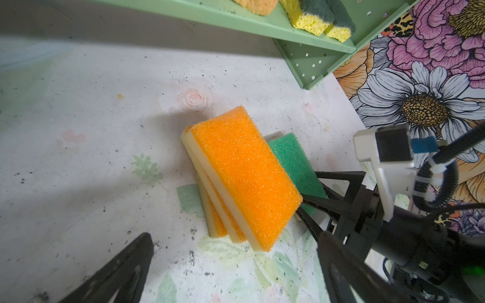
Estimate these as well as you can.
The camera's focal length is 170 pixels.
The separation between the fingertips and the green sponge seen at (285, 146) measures 7.8 in.
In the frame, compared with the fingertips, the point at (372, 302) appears lower.
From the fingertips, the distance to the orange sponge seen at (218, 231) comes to 3.2 in.
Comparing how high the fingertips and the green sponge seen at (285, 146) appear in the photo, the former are lower.
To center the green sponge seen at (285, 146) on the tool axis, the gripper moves 3.2 in right and 1.3 in down.
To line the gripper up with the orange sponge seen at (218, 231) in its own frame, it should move 0.7 in left and 2.3 in down.
